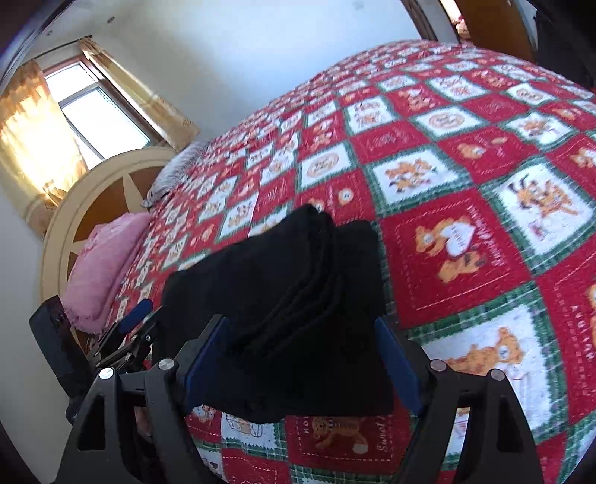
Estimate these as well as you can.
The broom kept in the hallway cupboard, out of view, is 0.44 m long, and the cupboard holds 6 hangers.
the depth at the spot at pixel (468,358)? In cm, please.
9.5 cm
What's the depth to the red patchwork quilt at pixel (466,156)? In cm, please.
17.0 cm
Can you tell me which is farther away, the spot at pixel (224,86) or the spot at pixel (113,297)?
the spot at pixel (224,86)
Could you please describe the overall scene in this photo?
The photo shows a bedroom with a bed covered in a red, white and green patterned cover decorated with cartoon animals. A piece of black fabric lies on the bed between dark gripper fingers with blue pads. Pillows, a curved headboard and a bright window with yellowish curtains can be seen on the left.
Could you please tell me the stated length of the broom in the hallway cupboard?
0.44 m
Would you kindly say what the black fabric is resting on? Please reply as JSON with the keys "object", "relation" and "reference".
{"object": "black fabric", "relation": "on", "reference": "bed"}
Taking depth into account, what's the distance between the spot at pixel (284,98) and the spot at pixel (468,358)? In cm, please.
122.3 cm
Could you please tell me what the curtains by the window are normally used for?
They are normally used to block light and provide privacy.
